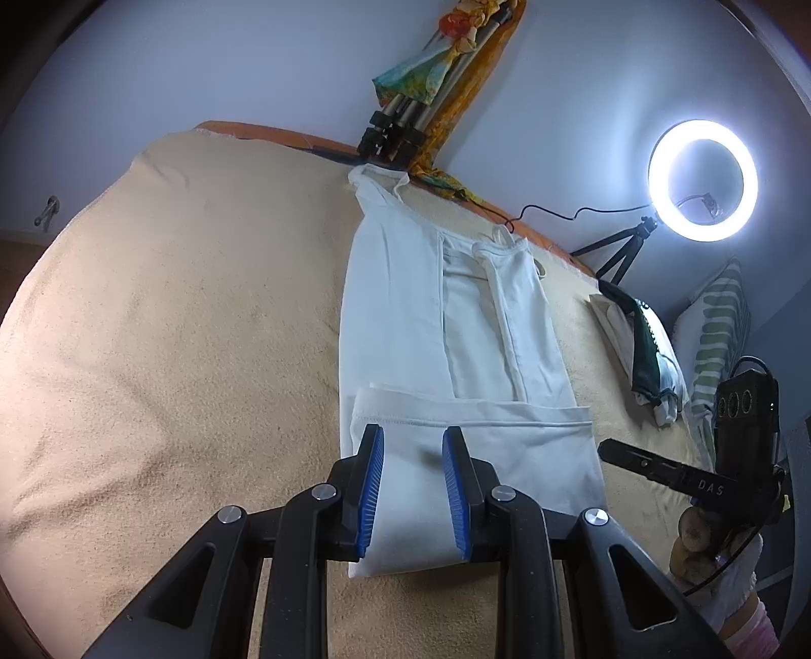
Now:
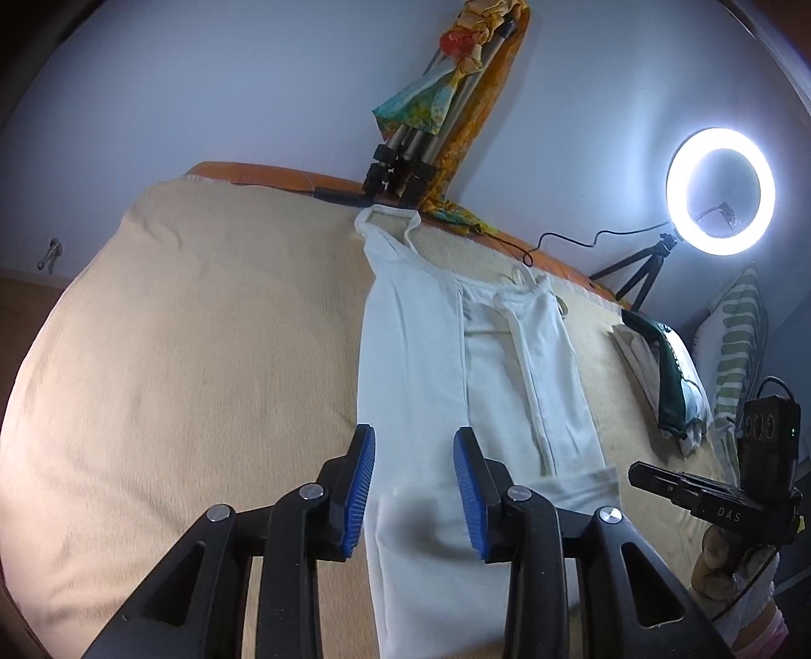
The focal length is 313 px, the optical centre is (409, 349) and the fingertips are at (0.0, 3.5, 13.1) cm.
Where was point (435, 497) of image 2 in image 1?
[410, 396]
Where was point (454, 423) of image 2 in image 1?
[430, 341]
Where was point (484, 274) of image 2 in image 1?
[465, 231]
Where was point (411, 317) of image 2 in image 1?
[395, 251]
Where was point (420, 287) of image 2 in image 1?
[405, 230]
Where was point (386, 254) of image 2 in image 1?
[376, 200]
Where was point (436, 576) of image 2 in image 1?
[410, 474]
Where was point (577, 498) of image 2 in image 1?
[550, 428]
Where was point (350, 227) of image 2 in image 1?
[344, 179]
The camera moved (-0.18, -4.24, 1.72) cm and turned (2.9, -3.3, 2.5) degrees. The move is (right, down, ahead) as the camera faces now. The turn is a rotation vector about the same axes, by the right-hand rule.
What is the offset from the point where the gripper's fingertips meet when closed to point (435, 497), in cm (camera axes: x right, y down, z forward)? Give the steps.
Same point in image 1: (410, 396)
Lens distortion: too large to triangulate
Depth by eye ≈ 15.4 cm
Right of the camera ≈ 1.4 cm
Down from the camera ≈ 8.0 cm
From the fingertips = (right, down, depth) - fingertips = (1.4, 8.0, 15.4) - (0.0, 3.5, 13.1) = (1.4, 4.5, 2.3) cm
Would closing now pinch that exact spot? no
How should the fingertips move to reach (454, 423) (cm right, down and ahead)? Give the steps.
Same point in image 1: (430, 341)
Lens distortion: small
With the camera's turn undone = (430, 341) rotated by (-2.9, 3.3, -2.5) degrees = (448, 356)
Shift in y = 356 - 423 = -67 px
Pixels from centre = 356 - 349 = 7 px
Depth = (focal length * move down - pixels from centre * move ahead) / shift = (313 * (-4.24) - 7 * 1.72) / (-67) = (-1327.12 - 12.04) / (-67) = -1339.16 / (-67) = 20.0 cm
Right of the camera ≈ 3.0 cm
Down from the camera ≈ 4.9 cm
From the fingertips = (right, down, depth) - fingertips = (3.0, 4.9, 20.0) - (0.0, 3.5, 13.1) = (3.0, 1.4, 6.9) cm
Would closing now pinch that exact spot? no
